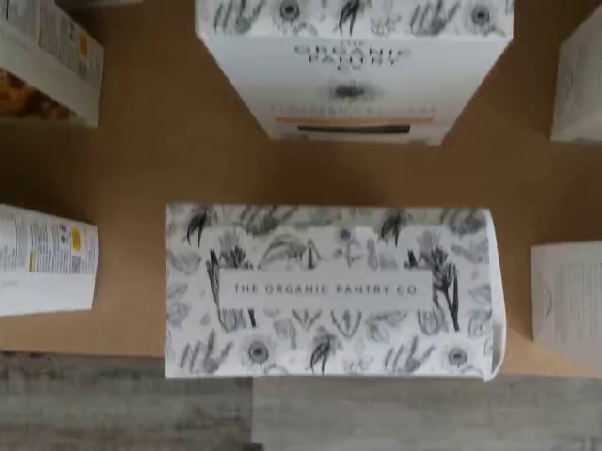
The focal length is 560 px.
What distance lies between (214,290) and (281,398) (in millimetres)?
272

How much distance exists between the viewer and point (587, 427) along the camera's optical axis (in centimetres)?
43.8

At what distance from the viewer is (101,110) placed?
0.40 meters

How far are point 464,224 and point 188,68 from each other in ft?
0.90

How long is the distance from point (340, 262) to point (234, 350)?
1.98 inches

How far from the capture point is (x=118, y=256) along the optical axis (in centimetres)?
39.6

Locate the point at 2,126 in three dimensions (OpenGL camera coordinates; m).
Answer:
(-0.219, 0.078, -0.407)

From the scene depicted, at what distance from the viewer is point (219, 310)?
8.14 inches

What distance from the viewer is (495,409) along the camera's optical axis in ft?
1.46

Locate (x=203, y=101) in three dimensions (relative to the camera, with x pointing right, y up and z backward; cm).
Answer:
(-7.4, 9.5, -40.1)

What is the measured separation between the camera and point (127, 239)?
39.6 cm

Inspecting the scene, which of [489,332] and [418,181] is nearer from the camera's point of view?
[489,332]

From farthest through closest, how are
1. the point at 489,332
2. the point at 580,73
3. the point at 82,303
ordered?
the point at 82,303 > the point at 580,73 > the point at 489,332

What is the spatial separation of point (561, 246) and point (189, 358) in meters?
0.23

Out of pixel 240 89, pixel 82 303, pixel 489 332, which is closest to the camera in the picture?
pixel 489 332

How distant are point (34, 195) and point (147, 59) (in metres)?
0.12

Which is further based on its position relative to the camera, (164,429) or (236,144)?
(164,429)

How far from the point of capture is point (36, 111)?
1.190ft

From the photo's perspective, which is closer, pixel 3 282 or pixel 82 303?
pixel 3 282

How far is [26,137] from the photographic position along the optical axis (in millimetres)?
405

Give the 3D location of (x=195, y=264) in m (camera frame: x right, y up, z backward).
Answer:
(-0.042, -0.011, -0.208)

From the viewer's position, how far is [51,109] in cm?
36.0

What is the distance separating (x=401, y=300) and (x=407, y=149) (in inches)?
8.35
